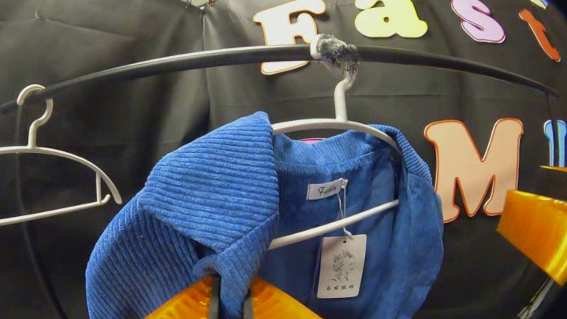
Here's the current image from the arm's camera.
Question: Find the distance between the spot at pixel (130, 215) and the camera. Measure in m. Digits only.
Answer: 0.103

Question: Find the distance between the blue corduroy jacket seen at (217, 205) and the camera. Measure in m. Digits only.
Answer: 0.109

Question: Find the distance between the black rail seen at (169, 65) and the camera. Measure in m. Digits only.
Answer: 0.183

